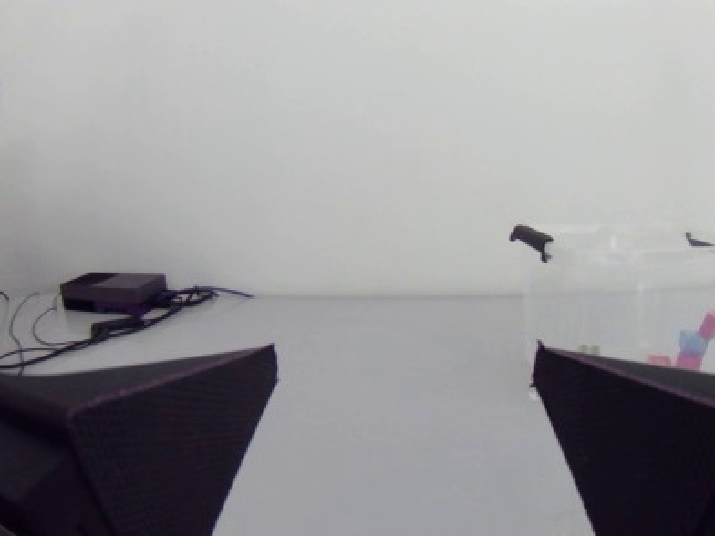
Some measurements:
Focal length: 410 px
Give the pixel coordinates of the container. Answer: (630, 290)
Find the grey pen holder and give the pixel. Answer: I don't see the grey pen holder anywhere in the frame.
